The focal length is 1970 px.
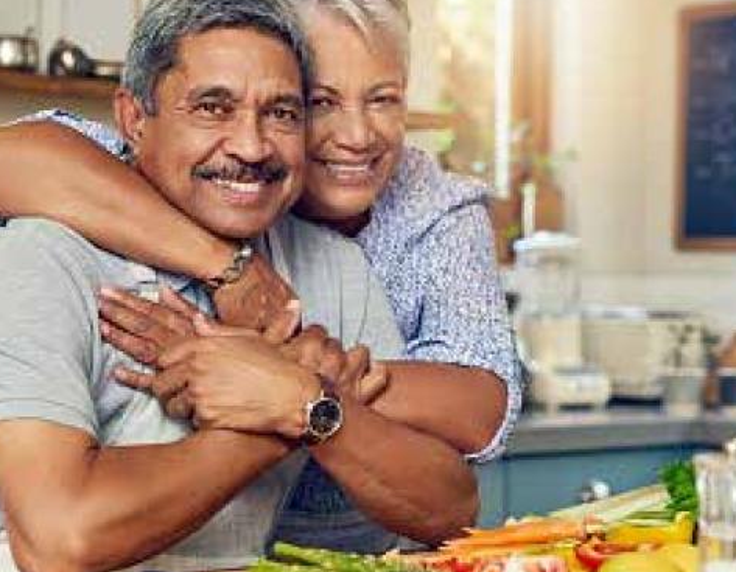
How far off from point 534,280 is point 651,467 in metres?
0.73

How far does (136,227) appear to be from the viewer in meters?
2.15

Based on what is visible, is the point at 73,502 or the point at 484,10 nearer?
the point at 73,502

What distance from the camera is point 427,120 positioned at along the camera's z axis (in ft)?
16.4

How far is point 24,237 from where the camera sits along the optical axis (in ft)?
6.94

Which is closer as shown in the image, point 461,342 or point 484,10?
point 461,342

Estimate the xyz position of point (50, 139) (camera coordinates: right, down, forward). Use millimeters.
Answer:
(-362, -168, 2246)

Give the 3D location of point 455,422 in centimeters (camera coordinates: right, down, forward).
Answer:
(10, 16, 227)

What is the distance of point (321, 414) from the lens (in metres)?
2.03

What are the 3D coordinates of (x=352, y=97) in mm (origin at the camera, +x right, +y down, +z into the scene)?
(-19, -226, 2359)

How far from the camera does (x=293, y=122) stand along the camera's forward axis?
2197 mm

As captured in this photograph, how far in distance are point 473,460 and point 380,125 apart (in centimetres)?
42

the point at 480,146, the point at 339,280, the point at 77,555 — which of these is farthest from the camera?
the point at 480,146

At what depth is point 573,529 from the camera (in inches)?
78.7

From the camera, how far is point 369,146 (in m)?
2.38

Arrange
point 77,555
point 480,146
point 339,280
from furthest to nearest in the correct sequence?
point 480,146
point 339,280
point 77,555

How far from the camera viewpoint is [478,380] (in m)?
2.33

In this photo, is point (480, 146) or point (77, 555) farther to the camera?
point (480, 146)

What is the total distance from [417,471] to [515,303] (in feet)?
9.26

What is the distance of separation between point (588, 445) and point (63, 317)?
2564 mm

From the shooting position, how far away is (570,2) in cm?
575

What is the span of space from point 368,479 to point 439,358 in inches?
12.1

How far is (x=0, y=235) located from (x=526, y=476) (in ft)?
7.72
